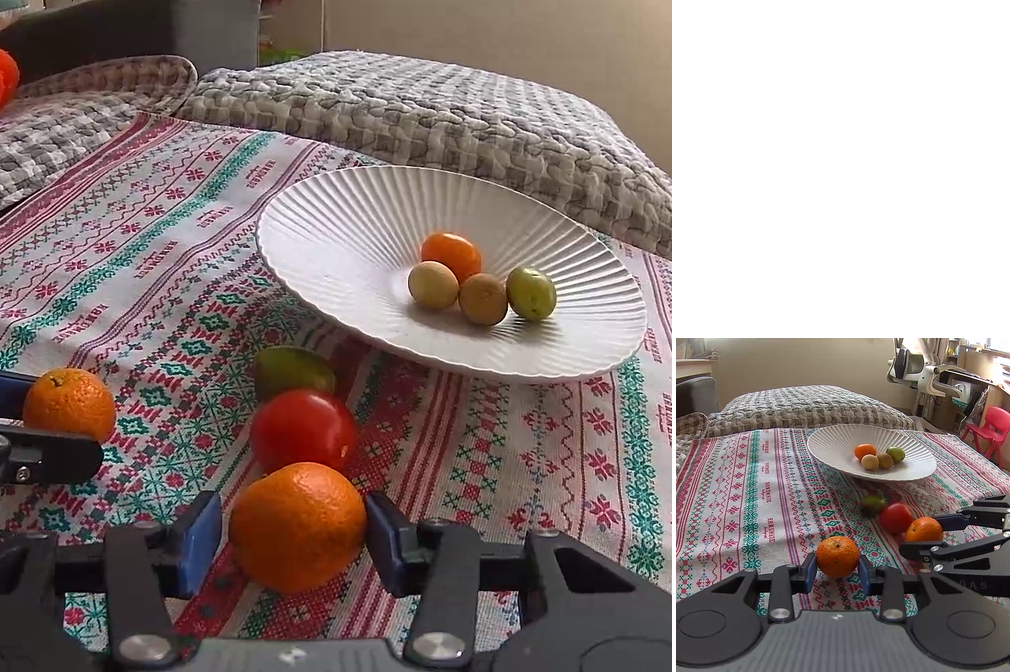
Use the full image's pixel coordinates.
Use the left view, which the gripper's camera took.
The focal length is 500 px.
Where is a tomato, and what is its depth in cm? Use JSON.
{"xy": [303, 430], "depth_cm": 16.8}
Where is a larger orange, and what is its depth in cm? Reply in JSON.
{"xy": [299, 524], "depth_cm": 13.2}
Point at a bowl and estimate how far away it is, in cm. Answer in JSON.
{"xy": [329, 233], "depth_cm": 26.9}
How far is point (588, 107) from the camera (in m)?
0.576
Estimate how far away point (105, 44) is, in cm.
51.2
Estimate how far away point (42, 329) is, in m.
0.237
